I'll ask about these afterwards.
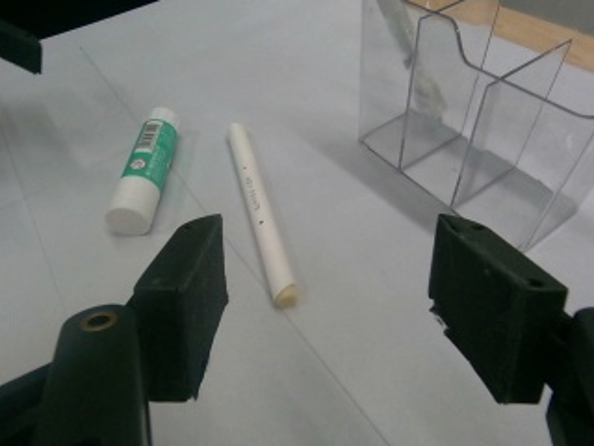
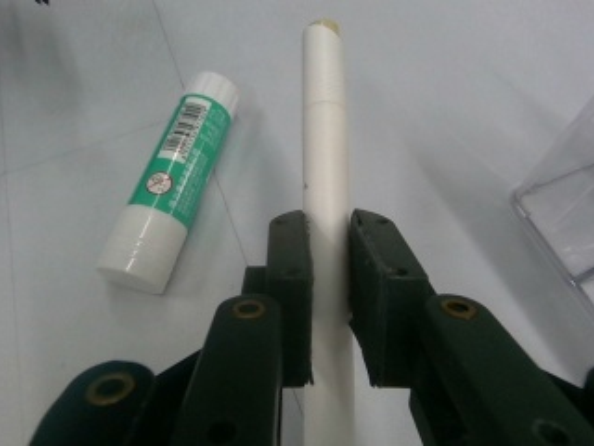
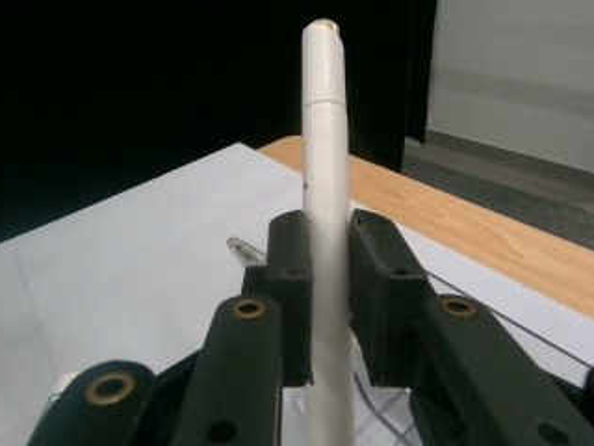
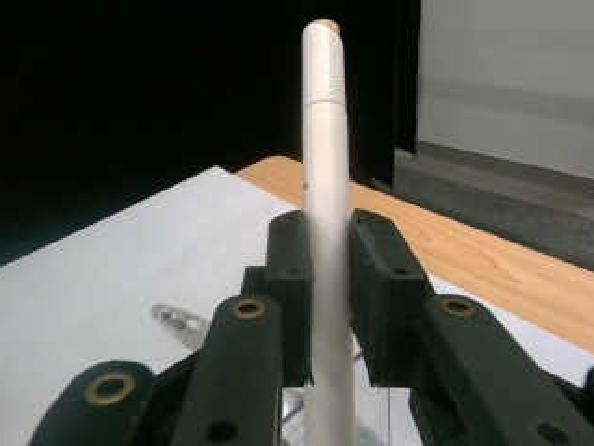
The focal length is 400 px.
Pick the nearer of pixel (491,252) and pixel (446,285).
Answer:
Pixel (446,285).
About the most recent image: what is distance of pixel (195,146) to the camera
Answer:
96.2 cm.
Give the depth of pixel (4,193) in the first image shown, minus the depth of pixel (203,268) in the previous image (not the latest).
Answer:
-8.4 cm.
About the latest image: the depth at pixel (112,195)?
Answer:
84.7 cm.
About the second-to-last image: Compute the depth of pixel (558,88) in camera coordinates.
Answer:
136.3 cm.
